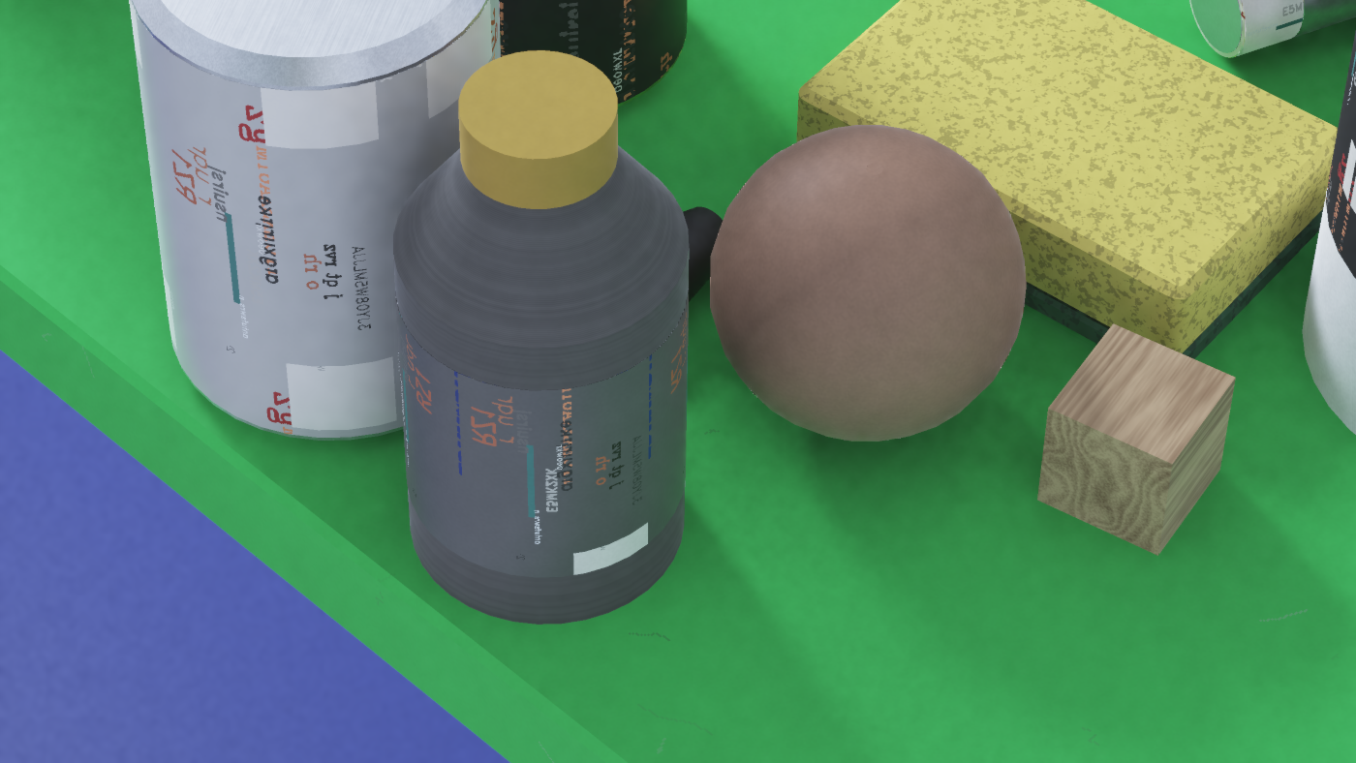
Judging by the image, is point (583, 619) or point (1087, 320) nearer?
point (583, 619)

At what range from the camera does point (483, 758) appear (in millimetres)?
1758

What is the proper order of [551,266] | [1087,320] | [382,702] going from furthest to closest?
[382,702] > [1087,320] > [551,266]

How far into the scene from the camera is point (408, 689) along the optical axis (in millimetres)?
1785

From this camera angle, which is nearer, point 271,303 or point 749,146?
point 271,303

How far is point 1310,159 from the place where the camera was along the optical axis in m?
0.853

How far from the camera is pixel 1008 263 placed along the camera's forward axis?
80.1cm

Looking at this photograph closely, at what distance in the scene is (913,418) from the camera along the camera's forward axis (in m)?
0.803

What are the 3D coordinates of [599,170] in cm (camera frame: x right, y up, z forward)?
(-1.5, 4.0, 72.9)

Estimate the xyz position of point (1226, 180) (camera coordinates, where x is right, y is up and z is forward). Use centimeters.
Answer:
(12.0, 4.4, 84.8)

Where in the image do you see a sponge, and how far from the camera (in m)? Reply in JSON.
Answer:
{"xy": [1097, 155], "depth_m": 0.853}

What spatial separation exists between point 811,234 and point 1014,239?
0.047m

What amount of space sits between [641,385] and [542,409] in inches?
0.81

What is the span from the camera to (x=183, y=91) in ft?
2.505

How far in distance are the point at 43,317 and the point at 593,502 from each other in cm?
15.6

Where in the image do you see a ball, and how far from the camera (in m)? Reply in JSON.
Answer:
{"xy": [867, 283], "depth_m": 0.784}

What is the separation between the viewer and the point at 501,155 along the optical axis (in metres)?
0.720

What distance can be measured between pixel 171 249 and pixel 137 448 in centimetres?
6.9

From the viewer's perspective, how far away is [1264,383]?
84.5 centimetres
